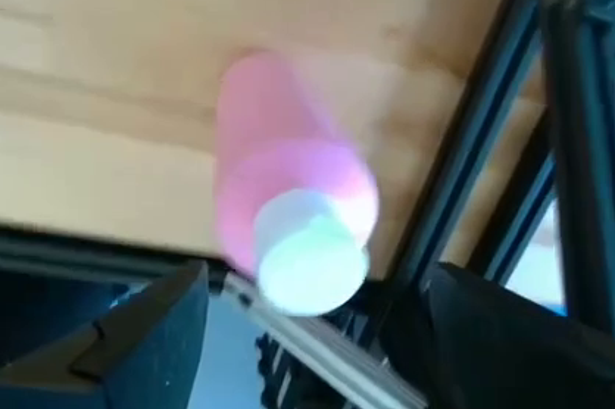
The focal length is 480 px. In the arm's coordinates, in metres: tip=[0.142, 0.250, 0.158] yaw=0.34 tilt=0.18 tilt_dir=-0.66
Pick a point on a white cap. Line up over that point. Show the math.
White cap: pixel (309, 253)
Where the gripper would land: (319, 259)
Gap right in the image: about -0.002 m
Gap up in the image: about 0.002 m
Image right, in the arm's axes = (cos(yaw), sin(yaw)) = (cos(0.34), sin(0.34)) = (0.943, 0.333)
Image up, in the arm's axes = (-sin(yaw), cos(yaw)) = (-0.333, 0.943)
Move = gap right * image right + gap up * image up = -0.002 * (0.943, 0.333) + 0.002 * (-0.333, 0.943) = (-0.003, 0.001) m
Target = tip + move = (0.142, 0.250) + (-0.003, 0.001) = (0.139, 0.251) m
Distance to move = sqrt((-0.003)^2 + 0.001^2) = 0.003 m
Lined up before moving (within 0.02 m)? 0.003 < 0.02, so yes
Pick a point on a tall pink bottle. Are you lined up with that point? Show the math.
Tall pink bottle: pixel (297, 190)
Where the gripper would land: (319, 259)
Gap right in the image: about -0.003 m
Gap up in the image: about 0.010 m
Image right, in the arm's axes = (cos(yaw), sin(yaw)) = (cos(0.34), sin(0.34)) = (0.943, 0.333)
Image up, in the arm's axes = (-sin(yaw), cos(yaw)) = (-0.333, 0.943)
Move = gap right * image right + gap up * image up = -0.003 * (0.943, 0.333) + 0.010 * (-0.333, 0.943) = (-0.006, 0.008) m
Target = tip + move = (0.142, 0.250) + (-0.006, 0.008) = (0.136, 0.258) m
Distance to move = sqrt((-0.006)^2 + 0.008^2) = 0.010 m
Lined up (within 0.02 m)? 0.010 < 0.02, so yes
